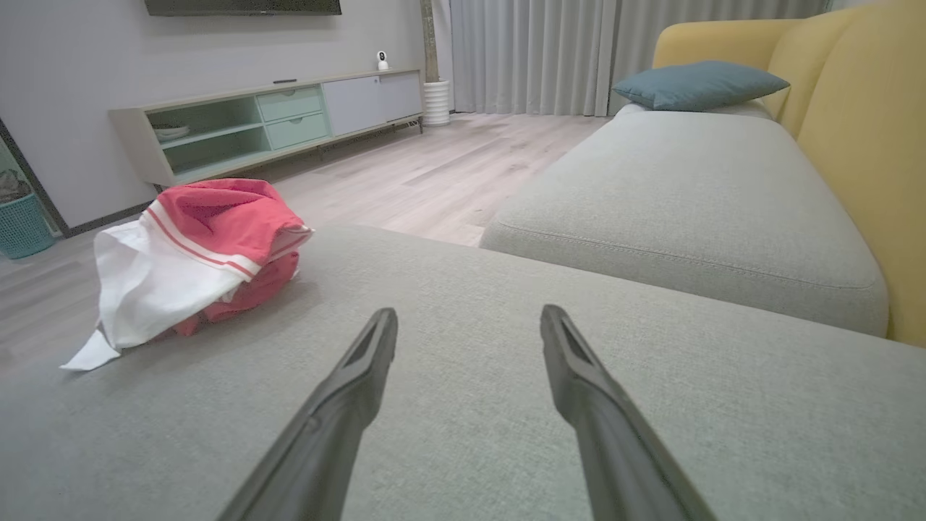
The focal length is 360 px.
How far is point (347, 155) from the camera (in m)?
2.591
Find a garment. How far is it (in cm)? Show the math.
Pixel: (196, 253)
Opposite edges: (148, 207), (198, 325)
Size in the image = sqrt((198 - 148)^2 + (325 - 207)^2) = 128 px
Actual size ≈ 12.4 cm
Depth = focal length * actual size / size in the image = 360 * 12.4 / 128 = 34.9 cm
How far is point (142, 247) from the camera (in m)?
0.305
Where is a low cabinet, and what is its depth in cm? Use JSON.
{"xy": [267, 120], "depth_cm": 198.7}
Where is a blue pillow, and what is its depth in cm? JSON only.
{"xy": [694, 82], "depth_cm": 128.8}
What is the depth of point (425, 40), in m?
3.082
